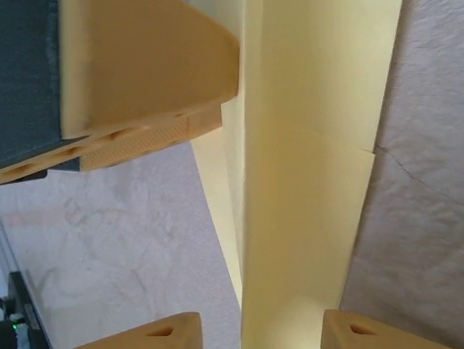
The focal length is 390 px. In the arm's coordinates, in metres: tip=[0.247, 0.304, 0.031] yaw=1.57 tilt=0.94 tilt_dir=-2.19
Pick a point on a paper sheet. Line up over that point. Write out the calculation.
Paper sheet: pixel (303, 151)
Where the gripper would land: (314, 313)
Error right in the image ≈ 0.000 m
Error up in the image ≈ 0.044 m
Image right, in the arm's axes = (cos(yaw), sin(yaw)) = (cos(1.57), sin(1.57)) = (0.001, 1.000)
Image up, in the arm's axes = (-sin(yaw), cos(yaw)) = (-1.000, 0.001)
Move = error right · image right + error up · image up = 0.000 · (0.001, 1.000) + 0.044 · (-1.000, 0.001) = (-0.044, 0.000) m
Target = tip + move = (0.247, 0.304) + (-0.044, 0.000) = (0.203, 0.304) m
Distance to move = √((-0.044)² + 0.000²) = 0.044 m
Lined up to begin with (within 0.02 m)? 0.044 ≥ 0.02, so no
